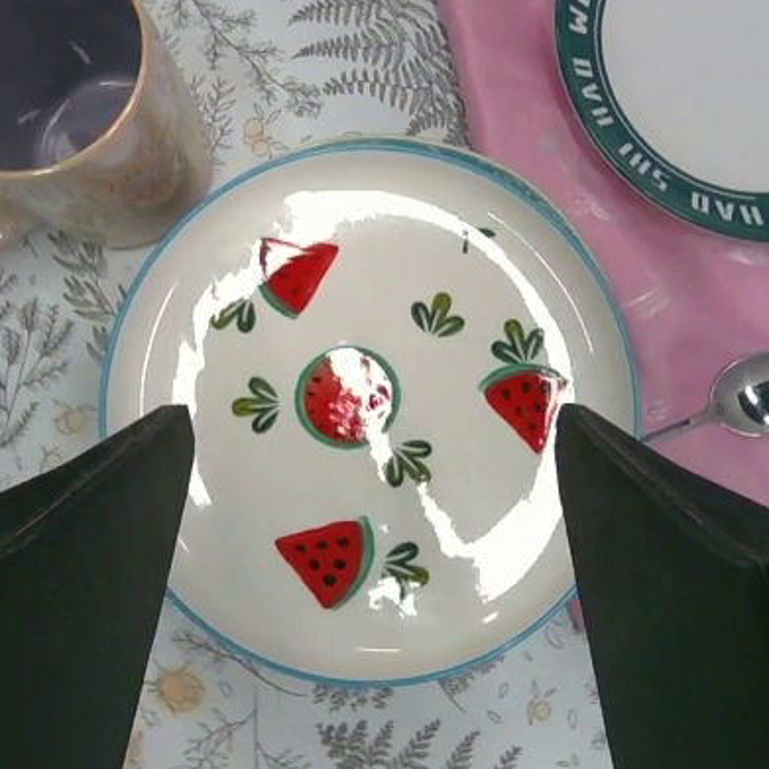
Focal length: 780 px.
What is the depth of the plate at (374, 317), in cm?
30.4
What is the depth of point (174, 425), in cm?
13.8
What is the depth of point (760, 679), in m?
0.070
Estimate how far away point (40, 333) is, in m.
0.354
